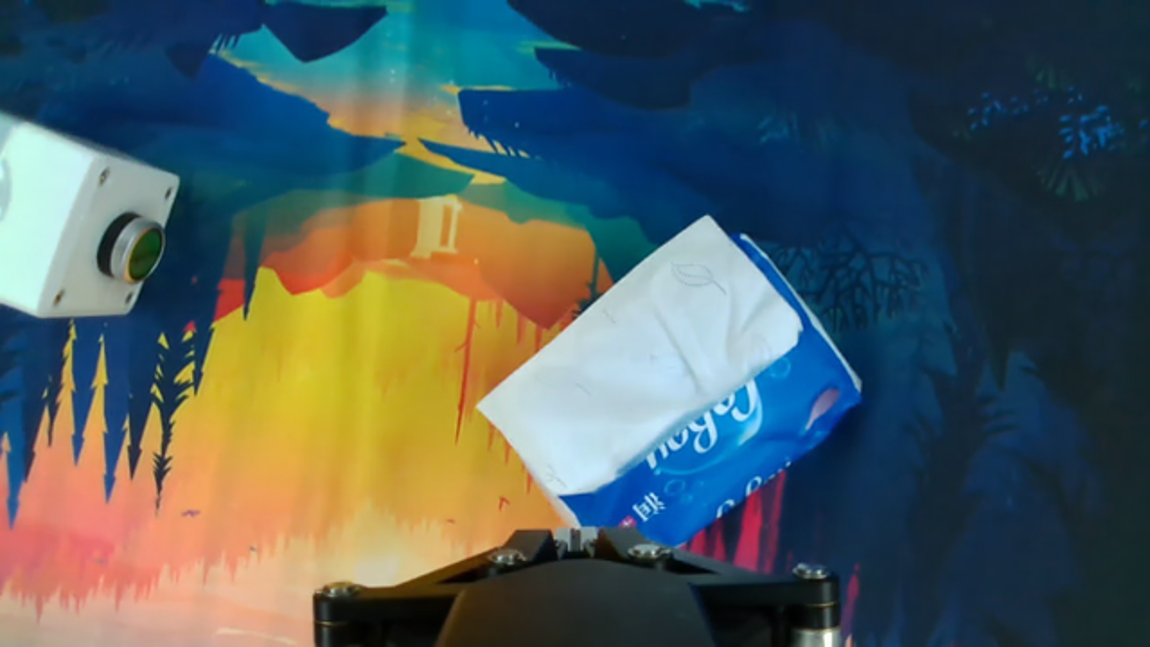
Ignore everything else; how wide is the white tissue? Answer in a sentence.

That'd be about 6.6 cm.

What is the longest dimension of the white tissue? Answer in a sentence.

I'd guess 13.1 cm.

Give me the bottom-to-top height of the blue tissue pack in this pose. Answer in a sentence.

Its top is 5.0 cm up.

